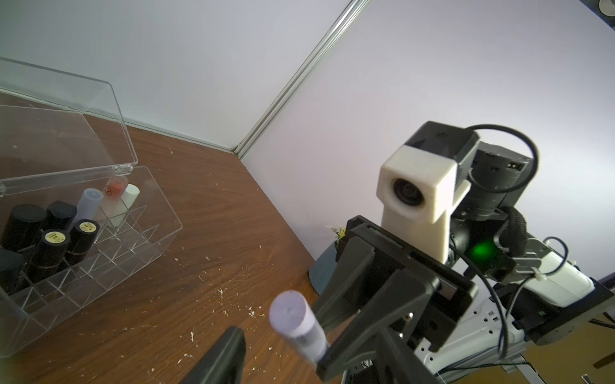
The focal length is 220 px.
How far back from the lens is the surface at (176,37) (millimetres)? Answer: 454 millimetres
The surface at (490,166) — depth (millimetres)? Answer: 174 millimetres
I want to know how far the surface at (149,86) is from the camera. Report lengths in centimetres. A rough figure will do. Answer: 49 centimetres
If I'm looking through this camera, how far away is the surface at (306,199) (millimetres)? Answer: 774 millimetres
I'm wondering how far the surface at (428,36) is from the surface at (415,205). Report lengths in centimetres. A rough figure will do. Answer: 74 centimetres
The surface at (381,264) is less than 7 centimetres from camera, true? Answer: No
